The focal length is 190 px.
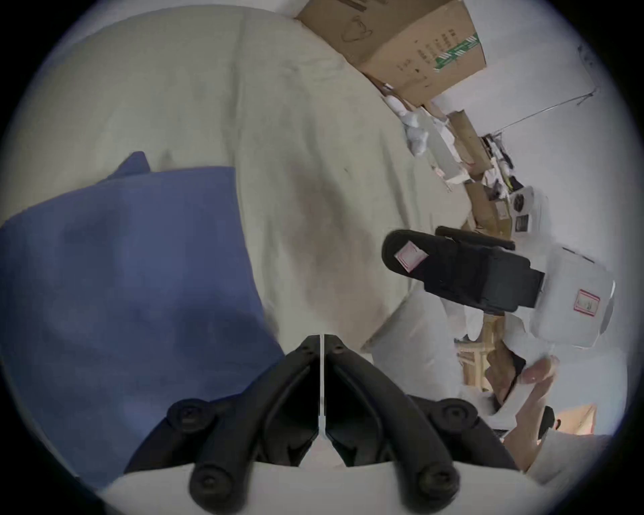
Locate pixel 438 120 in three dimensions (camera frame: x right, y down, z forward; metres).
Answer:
(0.418, -0.498, 0.483)

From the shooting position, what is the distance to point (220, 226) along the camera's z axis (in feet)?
0.41

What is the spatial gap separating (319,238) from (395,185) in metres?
0.19

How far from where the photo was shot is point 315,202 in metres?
0.18

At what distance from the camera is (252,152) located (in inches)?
5.92

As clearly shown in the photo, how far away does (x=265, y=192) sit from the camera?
151 mm

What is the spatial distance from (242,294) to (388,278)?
0.537 ft

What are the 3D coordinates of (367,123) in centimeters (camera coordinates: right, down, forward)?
(8.3, -24.7, 28.8)

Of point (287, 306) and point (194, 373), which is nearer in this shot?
point (194, 373)

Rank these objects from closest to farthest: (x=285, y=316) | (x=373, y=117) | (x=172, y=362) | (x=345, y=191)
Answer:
(x=172, y=362) < (x=285, y=316) < (x=345, y=191) < (x=373, y=117)

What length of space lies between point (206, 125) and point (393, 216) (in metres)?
0.25

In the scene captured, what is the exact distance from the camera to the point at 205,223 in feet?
0.39

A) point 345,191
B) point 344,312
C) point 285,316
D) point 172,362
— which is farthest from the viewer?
point 345,191

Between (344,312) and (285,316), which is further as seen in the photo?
(344,312)

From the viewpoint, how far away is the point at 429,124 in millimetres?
456

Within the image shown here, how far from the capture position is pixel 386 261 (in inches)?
5.97

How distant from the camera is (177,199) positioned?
0.11 m

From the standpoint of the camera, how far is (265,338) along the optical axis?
0.13 m

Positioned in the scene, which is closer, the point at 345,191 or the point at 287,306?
the point at 287,306

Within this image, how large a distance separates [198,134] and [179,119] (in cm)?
3.1

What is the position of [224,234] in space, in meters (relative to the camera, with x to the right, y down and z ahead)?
(-0.070, -0.017, 0.125)

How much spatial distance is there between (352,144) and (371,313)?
22.6cm

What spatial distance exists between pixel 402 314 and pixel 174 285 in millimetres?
240
